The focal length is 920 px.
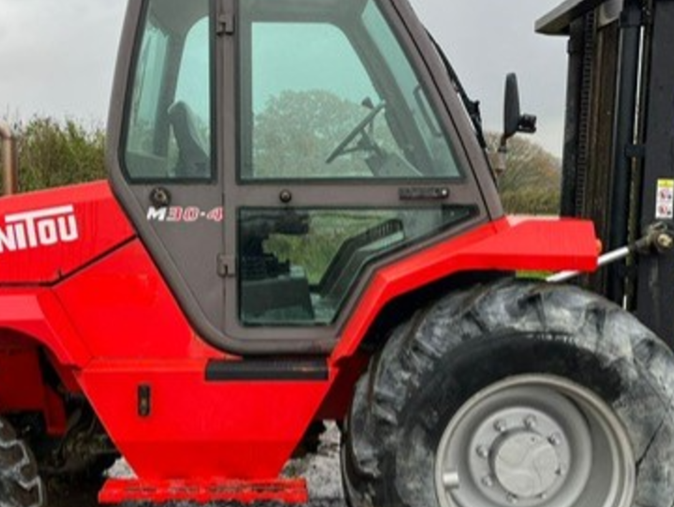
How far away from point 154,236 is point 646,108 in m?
2.07

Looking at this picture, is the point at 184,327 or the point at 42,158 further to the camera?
the point at 42,158

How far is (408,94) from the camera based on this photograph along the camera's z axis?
343 centimetres

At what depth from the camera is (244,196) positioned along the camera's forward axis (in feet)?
11.0

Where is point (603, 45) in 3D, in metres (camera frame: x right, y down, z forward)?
(1.18, -0.92, 4.17)

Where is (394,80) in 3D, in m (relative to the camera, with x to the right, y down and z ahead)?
(0.21, -0.64, 3.42)

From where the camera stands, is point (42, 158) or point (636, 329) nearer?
point (636, 329)

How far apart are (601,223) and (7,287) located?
252cm

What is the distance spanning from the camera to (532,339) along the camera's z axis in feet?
10.6

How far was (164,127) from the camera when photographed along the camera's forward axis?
3.40 meters

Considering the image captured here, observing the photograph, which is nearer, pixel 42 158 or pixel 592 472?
pixel 592 472

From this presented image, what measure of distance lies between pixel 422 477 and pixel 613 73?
1.97m

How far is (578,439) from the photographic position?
347cm

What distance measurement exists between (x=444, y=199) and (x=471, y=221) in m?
0.13

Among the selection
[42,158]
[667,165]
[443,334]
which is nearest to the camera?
[443,334]

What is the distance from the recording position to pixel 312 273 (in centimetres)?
345

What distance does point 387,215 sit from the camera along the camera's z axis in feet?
11.2

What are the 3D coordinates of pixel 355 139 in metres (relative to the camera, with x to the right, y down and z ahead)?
(0.07, -0.42, 3.42)

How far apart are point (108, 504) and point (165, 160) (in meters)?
2.23

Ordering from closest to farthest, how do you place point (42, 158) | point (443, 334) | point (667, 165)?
point (443, 334)
point (667, 165)
point (42, 158)

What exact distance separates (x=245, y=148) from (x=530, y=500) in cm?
165

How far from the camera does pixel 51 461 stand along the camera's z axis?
163 inches

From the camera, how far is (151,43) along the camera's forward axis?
340 centimetres
